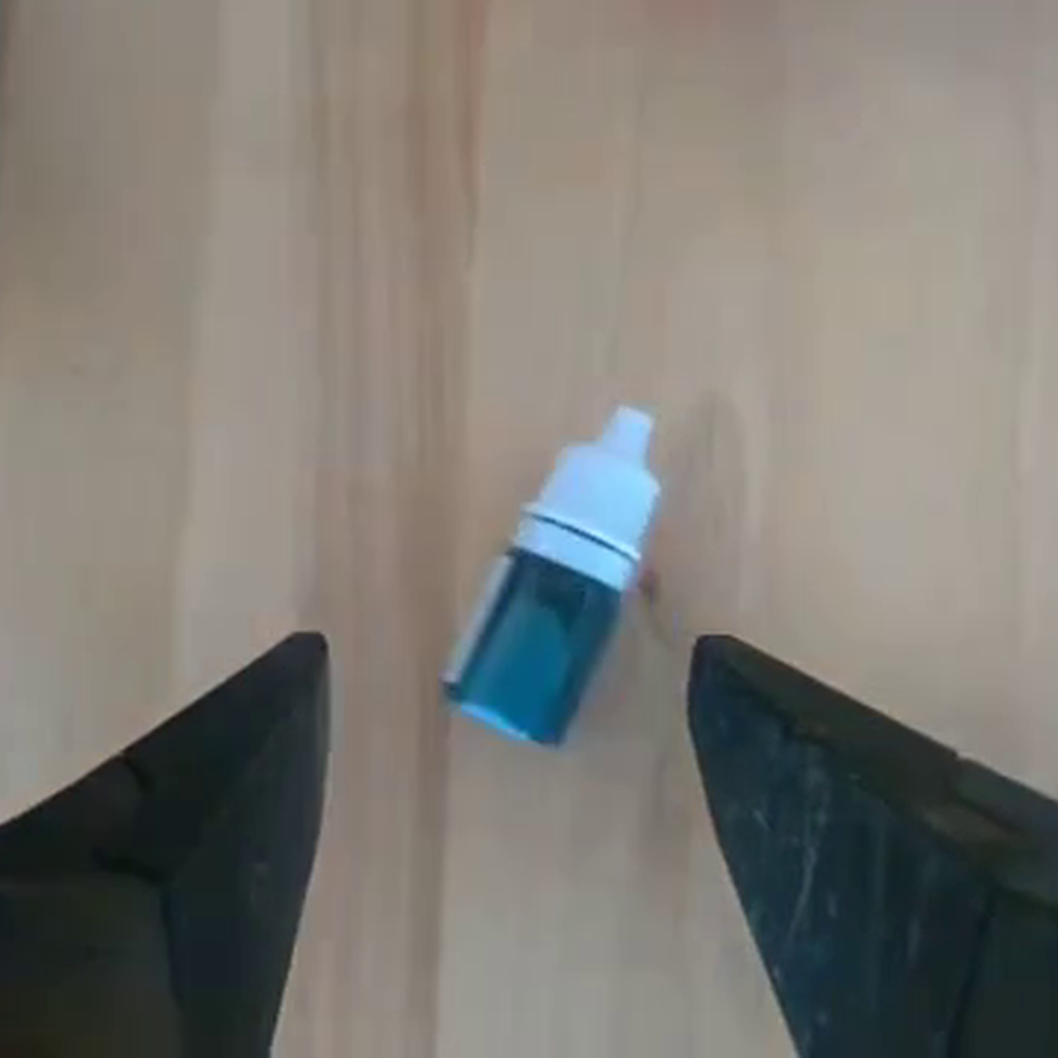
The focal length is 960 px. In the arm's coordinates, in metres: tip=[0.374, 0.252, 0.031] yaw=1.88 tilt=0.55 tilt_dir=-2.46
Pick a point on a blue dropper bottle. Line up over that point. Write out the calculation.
Blue dropper bottle: at (548, 621)
Going straight down, the gripper lands at: (546, 687)
Offset right in the image ≈ 0.000 m
Offset up in the image ≈ 0.009 m
Image right, in the arm's axes = (cos(yaw), sin(yaw)) = (cos(1.88), sin(1.88)) = (-0.304, 0.953)
Image up, in the arm's axes = (-sin(yaw), cos(yaw)) = (-0.953, -0.304)
Move = offset right · image right + offset up · image up = 0.000 · (-0.304, 0.953) + 0.009 · (-0.953, -0.304) = (-0.009, -0.003) m
Goal = tip + move = (0.374, 0.252) + (-0.009, -0.003) = (0.365, 0.249) m
Length of the move = √((-0.009)² + (-0.003)²) = 0.009 m
Lined up already (within 0.02 m)? 0.009 < 0.02, so yes
